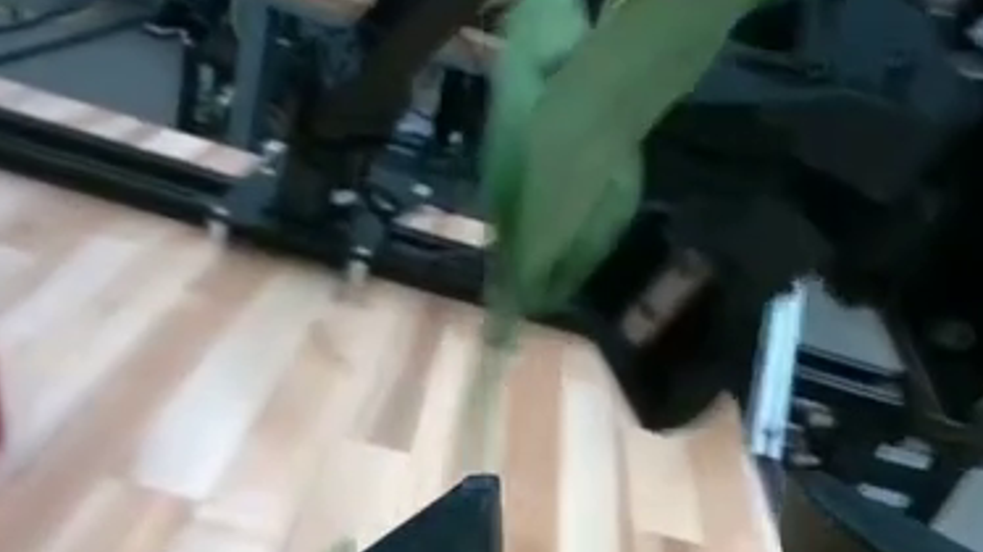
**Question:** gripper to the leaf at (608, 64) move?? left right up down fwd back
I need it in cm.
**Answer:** Left by 0.4 centimetres, up by 5.4 centimetres and forward by 5.2 centimetres.

